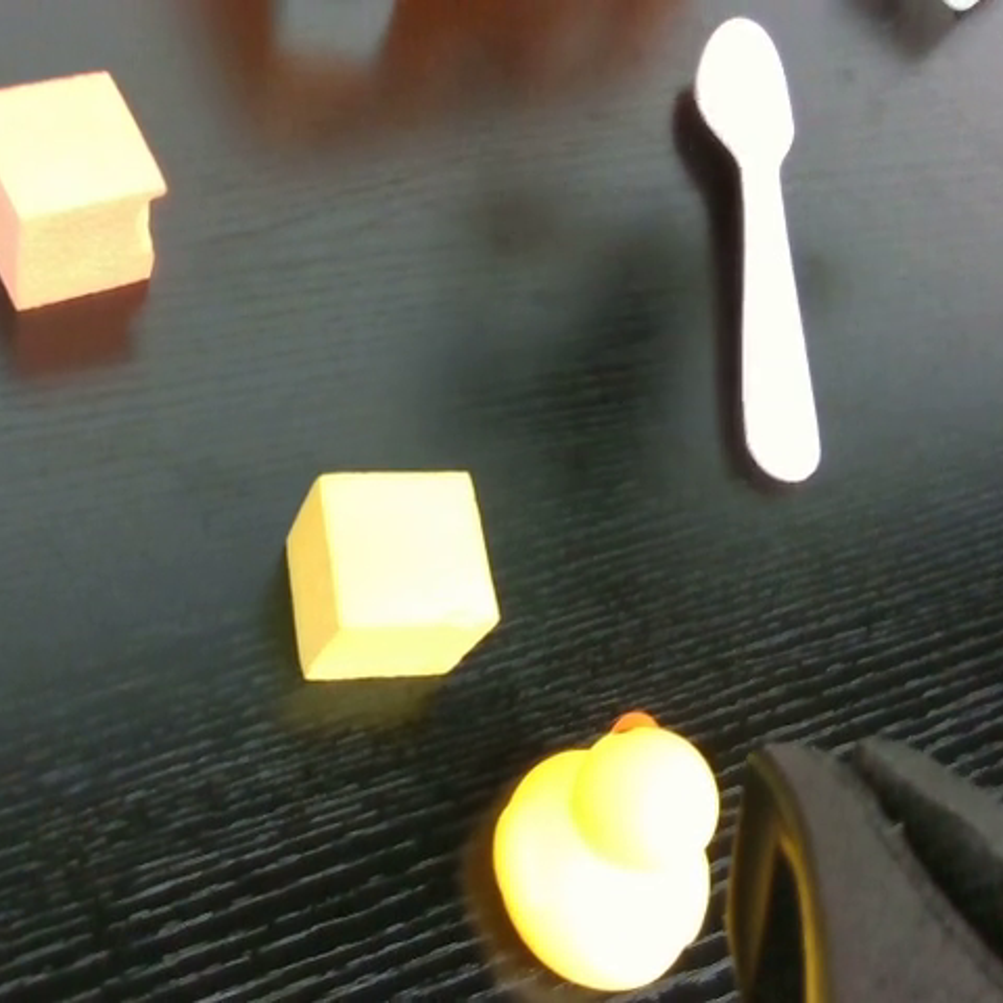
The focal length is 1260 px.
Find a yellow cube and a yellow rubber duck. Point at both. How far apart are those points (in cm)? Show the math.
Yellow cube: pixel (385, 548), depth ≈ 27.4 cm
Yellow rubber duck: pixel (602, 830), depth ≈ 25.9 cm
Offset across the image ≈ 7.2 cm
Depth offset = 27.4 − 25.9 = 1.5 cm
Straight-line distance = √(offset across the image² + depth offset²) = √(7.2² + 1.5²) = 7.4 cm
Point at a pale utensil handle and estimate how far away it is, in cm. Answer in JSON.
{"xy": [776, 366], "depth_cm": 37.8}
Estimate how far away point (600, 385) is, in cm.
36.4
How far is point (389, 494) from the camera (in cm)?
28.1
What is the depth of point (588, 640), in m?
0.323
